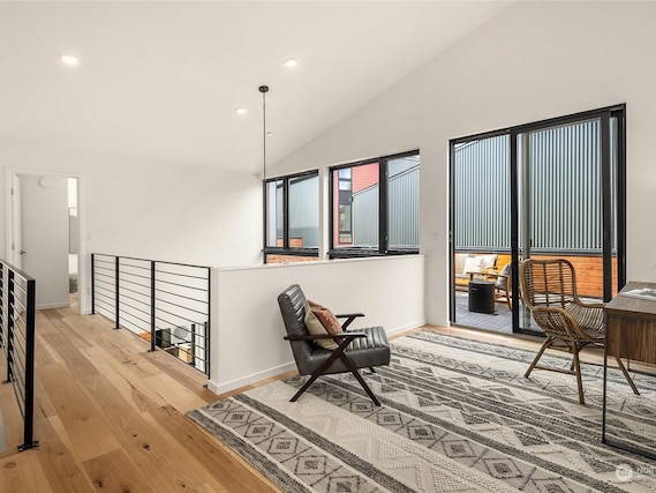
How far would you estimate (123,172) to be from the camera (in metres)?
5.91

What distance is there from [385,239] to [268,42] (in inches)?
122

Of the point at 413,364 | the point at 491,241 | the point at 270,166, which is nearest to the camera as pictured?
the point at 413,364

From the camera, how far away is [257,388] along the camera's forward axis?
9.45ft

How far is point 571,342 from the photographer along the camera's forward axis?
8.84ft

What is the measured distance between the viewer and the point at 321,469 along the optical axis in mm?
1901

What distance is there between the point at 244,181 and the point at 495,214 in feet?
15.5

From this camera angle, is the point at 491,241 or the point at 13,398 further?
the point at 491,241

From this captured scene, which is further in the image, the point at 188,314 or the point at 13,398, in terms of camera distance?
the point at 188,314

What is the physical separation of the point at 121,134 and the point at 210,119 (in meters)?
1.25

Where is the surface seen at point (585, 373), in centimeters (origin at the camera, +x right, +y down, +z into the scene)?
(221, 109, 317)

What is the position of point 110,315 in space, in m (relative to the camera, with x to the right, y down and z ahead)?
(-3.22, 1.02, 5.54)

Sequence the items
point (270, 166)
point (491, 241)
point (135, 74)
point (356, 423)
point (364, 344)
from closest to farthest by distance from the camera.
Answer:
point (356, 423), point (364, 344), point (135, 74), point (491, 241), point (270, 166)

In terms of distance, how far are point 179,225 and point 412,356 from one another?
4748 millimetres

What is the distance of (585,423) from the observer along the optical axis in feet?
7.60

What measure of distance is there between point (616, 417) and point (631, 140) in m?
2.55

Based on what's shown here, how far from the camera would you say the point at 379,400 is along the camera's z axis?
8.71 feet

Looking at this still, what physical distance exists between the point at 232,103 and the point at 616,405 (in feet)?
16.7

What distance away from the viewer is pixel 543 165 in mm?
4141

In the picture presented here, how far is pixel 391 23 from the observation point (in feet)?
13.4

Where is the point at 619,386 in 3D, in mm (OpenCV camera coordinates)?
(2304, 1101, 2906)

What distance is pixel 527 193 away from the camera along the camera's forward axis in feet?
13.9

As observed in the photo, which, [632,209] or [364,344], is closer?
[364,344]
